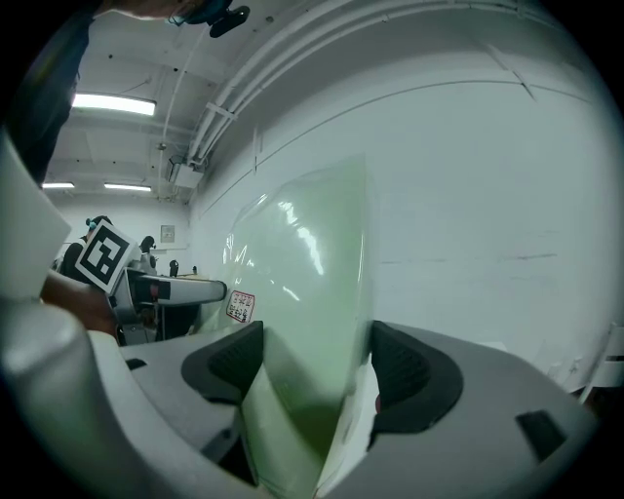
Which is nearest the camera out of the point at (x=218, y=237) and the point at (x=197, y=203)?
The point at (x=218, y=237).
What's the camera's distance to the point at (x=179, y=224)?
About 330 cm.
What's the distance to the point at (x=392, y=262) from the camera position?
About 72 cm.
The point at (x=259, y=184): less than 100 cm from camera? (Y/N)
N.
